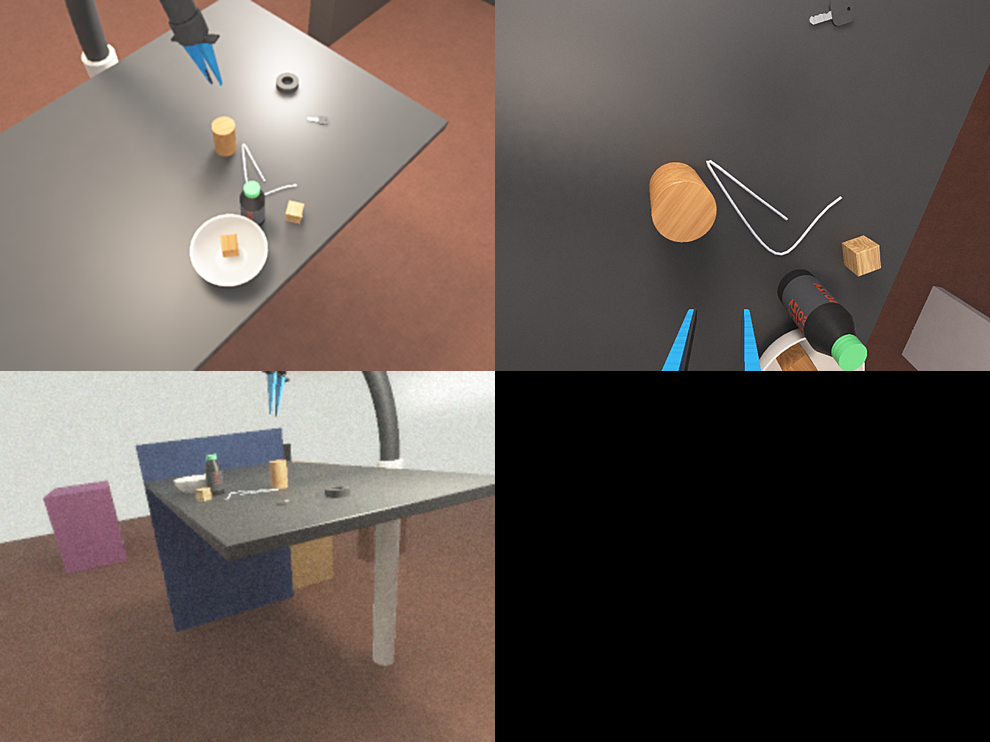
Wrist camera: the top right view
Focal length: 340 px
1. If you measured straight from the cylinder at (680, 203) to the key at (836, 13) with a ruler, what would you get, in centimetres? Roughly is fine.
approx. 25cm
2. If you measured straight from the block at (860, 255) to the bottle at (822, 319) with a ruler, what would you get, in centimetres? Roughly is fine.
approx. 10cm
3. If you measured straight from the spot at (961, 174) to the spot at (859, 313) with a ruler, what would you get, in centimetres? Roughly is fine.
approx. 147cm
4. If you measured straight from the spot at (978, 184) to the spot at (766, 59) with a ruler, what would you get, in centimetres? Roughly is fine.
approx. 175cm
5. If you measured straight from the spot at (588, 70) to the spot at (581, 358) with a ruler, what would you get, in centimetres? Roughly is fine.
approx. 30cm
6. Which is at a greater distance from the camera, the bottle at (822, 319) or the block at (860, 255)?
the block
